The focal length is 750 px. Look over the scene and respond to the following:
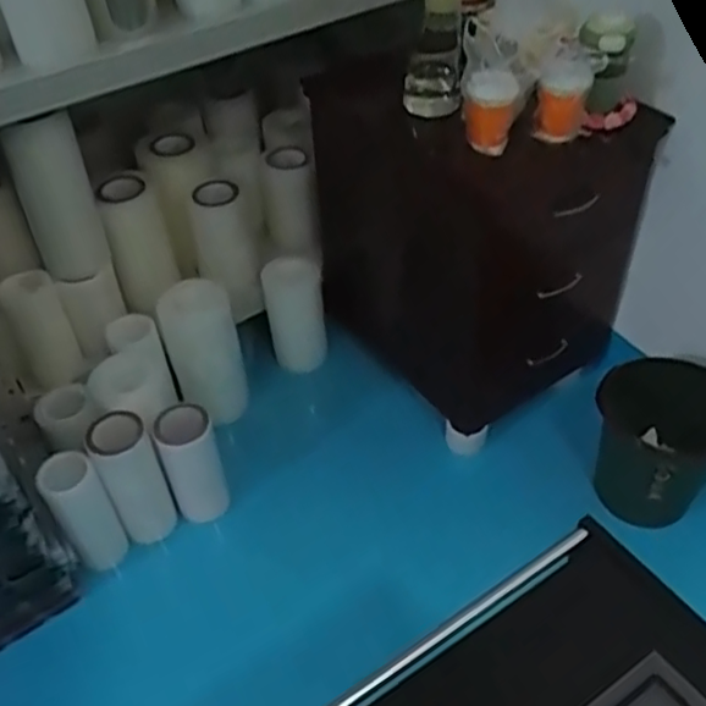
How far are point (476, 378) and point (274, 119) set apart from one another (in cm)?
87.3

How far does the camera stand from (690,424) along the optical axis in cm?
157.2

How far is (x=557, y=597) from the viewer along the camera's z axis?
891 millimetres

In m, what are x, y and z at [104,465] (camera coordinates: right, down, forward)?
(-0.448, 0.204, 1.356)

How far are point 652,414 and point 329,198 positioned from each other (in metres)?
0.84

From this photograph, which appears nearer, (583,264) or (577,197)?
(577,197)

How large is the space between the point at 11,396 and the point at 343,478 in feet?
2.41

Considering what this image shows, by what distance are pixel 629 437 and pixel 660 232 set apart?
0.44 m

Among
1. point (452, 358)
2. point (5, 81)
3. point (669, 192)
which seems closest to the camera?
point (5, 81)

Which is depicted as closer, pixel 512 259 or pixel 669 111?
pixel 669 111

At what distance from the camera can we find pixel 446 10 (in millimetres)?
1404

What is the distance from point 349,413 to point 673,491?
733 mm

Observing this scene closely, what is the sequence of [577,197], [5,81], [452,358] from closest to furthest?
[5,81] → [577,197] → [452,358]

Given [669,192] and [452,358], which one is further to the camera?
[452,358]

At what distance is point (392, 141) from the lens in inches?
61.05

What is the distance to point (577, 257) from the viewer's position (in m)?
1.54

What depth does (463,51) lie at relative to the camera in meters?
1.30

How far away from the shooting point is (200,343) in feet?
5.00

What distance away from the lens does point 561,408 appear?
1.80 metres

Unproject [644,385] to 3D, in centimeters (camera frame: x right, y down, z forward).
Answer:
(60.0, 6.7, 155.0)

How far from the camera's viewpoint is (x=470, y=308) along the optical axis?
65.05 inches

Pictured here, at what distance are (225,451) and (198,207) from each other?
587mm

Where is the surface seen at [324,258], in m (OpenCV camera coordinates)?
(-0.068, -0.223, 1.775)
